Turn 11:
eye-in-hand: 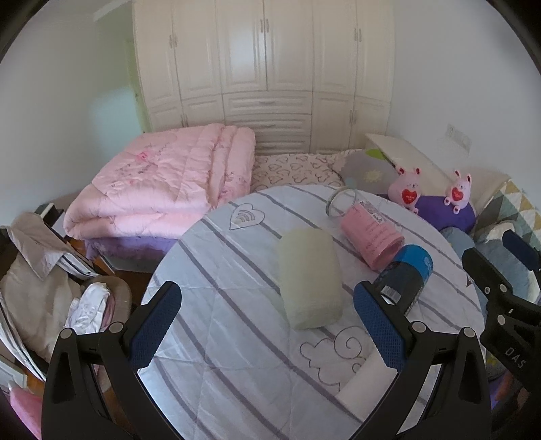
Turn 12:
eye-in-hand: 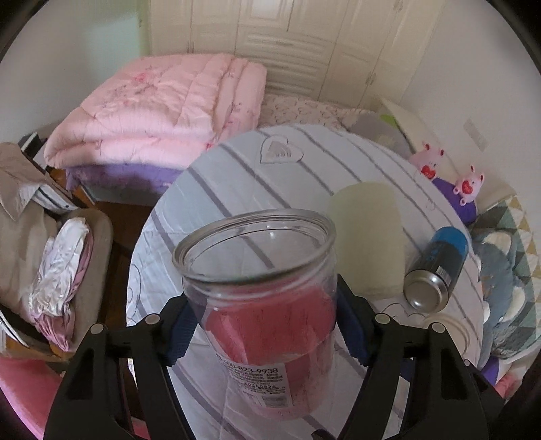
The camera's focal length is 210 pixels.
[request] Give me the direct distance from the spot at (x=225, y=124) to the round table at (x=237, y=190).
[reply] 56.3 cm.
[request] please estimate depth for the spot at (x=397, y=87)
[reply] 132.2 cm.
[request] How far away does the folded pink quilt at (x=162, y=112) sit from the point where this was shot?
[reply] 57.1 cm.
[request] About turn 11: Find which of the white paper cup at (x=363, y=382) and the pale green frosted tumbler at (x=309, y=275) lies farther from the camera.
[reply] The pale green frosted tumbler.
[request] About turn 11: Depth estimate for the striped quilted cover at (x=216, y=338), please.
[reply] 21.5 cm.
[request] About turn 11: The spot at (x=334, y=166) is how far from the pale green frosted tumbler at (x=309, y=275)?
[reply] 125.4 cm.
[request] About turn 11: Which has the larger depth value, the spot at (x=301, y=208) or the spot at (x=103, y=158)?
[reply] The spot at (x=103, y=158).
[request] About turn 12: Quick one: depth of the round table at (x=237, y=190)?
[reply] 23.7 cm.
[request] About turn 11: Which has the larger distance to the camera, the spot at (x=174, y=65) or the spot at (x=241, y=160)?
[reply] The spot at (x=174, y=65).
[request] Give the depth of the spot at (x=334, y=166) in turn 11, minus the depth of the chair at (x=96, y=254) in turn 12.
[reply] 88.6 cm.
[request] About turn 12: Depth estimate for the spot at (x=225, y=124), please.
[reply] 68.7 cm.
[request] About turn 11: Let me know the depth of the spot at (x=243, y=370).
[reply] 18.7 cm.
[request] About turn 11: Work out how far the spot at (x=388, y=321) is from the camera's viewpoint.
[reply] 7.0 cm.
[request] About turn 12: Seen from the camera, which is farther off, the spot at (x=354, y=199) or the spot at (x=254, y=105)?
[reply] The spot at (x=254, y=105).
